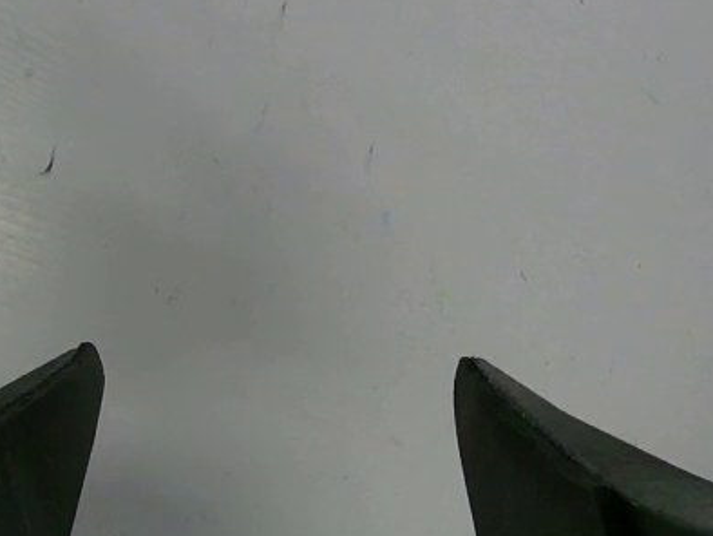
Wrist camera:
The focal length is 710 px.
Looking at the spot at pixel (207,223) and the spot at pixel (706,357), what sits nearer the lens is the spot at pixel (207,223).
The scene depth at the spot at pixel (216,477) is 32.8cm.
The camera is separated from the spot at pixel (136,364) by 31.2cm.
As the crow flies, the spot at pixel (449,306) to the spot at pixel (136,364) is 18.0cm.
Looking through the camera, the spot at pixel (449,306) is about 40.7cm away.
Seen from the camera, the spot at pixel (384,248) lies at a depth of 38.7cm.
The picture puts the spot at pixel (710,192) at a depth of 54.1cm.
The real-world distance between the spot at pixel (216,477) and the spot at pixel (384,248) is approximately 14.8cm.
